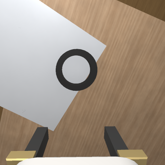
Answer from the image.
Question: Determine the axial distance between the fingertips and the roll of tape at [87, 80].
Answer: 13.9 centimetres

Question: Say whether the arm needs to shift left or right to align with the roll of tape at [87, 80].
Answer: right

